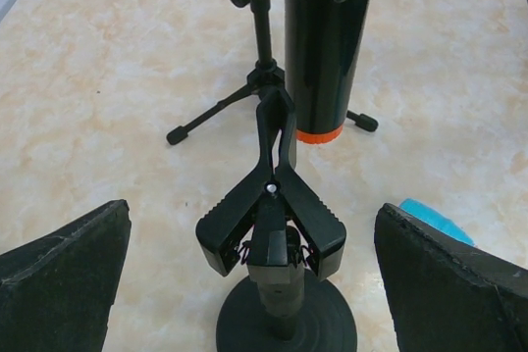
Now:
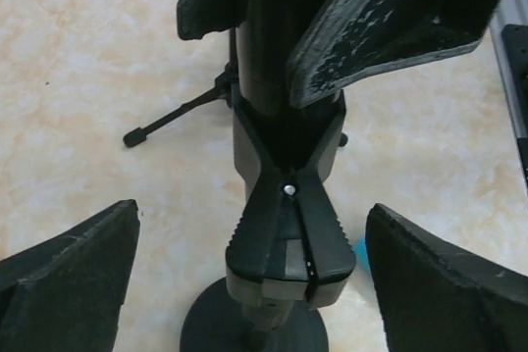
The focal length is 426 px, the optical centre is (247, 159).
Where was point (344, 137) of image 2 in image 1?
[374, 122]
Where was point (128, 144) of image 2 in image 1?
[170, 142]
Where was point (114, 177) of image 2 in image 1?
[160, 173]
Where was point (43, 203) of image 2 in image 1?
[100, 198]
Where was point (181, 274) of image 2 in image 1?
hidden
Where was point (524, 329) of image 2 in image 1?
on the gripper
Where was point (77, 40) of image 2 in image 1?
[122, 51]
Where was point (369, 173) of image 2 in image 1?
[400, 155]
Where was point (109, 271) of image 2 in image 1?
on the gripper
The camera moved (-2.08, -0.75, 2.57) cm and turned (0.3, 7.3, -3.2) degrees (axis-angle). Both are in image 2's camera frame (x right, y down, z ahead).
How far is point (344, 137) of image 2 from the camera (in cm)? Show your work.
In image 1: (374, 122)
Lens distortion: small
Without the rotation = (374, 122) rotated by (-0.3, -7.3, 3.2) degrees = (318, 131)
Shift in x = 318 - 344 = -26 px
Pixels from centre = 318 - 247 = 71 px
Depth = (focal length * move right - pixels from centre * move ahead) / shift = (426 * (-2.08) - 71 * 2.57) / (-26) = (-886.08 - 182.47) / (-26) = -1068.55 / (-26) = 41.1 cm
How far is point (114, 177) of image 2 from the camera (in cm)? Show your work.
In image 1: (160, 173)
Lens distortion: small
Without the rotation = (160, 173) rotated by (-0.3, -7.3, 3.2) degrees = (101, 169)
Shift in x = 101 - 114 = -13 px
Pixels from centre = 101 - 247 = -146 px
Depth = (focal length * move right - pixels from centre * move ahead) / shift = (426 * (-2.08) - (-146) * 2.57) / (-13) = (-886.08 - (-375.22)) / (-13) = -510.86 / (-13) = 39.3 cm
